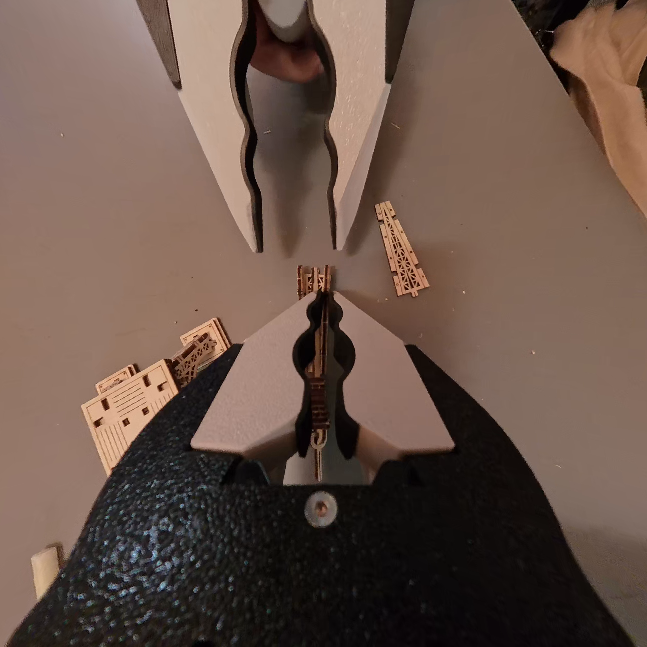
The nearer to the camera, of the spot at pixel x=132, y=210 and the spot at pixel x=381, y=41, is the spot at pixel x=381, y=41.
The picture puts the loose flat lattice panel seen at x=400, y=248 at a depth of 16.3 cm.
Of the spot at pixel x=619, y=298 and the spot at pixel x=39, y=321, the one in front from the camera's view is the spot at pixel x=619, y=298.
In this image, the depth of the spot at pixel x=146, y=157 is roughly 18.8 cm.
